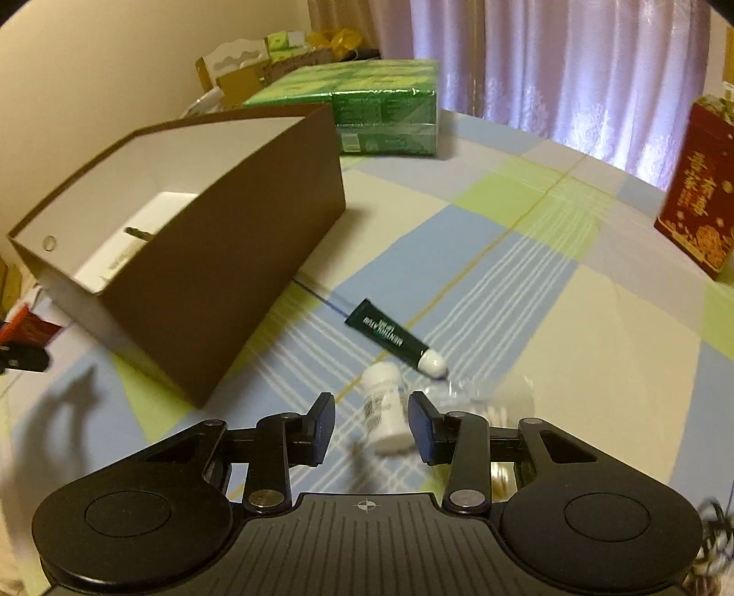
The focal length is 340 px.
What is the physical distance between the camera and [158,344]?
16.6 cm

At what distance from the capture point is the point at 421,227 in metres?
0.316

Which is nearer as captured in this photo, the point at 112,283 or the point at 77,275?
the point at 112,283

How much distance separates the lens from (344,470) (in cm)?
18.3

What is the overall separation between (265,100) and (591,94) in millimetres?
1215

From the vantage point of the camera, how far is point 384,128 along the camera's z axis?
38.7cm

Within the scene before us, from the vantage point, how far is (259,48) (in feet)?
3.728

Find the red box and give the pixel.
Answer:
(700,202)

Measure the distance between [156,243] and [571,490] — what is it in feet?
0.619

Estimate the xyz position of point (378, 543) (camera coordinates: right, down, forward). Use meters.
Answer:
(0.002, 0.037, 0.047)

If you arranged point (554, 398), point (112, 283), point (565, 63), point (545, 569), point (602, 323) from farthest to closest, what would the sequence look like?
point (565, 63) > point (602, 323) > point (554, 398) > point (112, 283) > point (545, 569)

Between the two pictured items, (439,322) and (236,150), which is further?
(236,150)

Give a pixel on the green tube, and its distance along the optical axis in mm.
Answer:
[390,337], 230 mm

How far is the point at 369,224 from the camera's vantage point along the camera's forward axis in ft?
1.071

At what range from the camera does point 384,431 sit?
0.562 feet

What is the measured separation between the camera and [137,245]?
0.361 meters

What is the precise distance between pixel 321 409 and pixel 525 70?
4.734 feet

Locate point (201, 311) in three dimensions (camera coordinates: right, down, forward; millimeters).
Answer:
(-101, -3, 194)

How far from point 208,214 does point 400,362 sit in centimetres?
15.3
